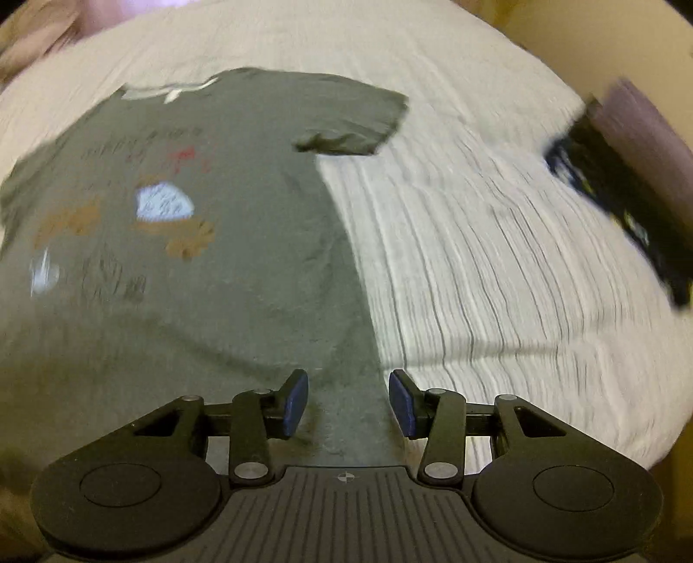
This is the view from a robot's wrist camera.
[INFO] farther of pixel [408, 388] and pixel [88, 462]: Pixel [408, 388].
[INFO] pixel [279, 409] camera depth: 8.9 centimetres.
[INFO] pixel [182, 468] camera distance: 5.2 centimetres.
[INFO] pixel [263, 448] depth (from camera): 6.4 centimetres.
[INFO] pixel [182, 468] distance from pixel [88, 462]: 2.3 centimetres.
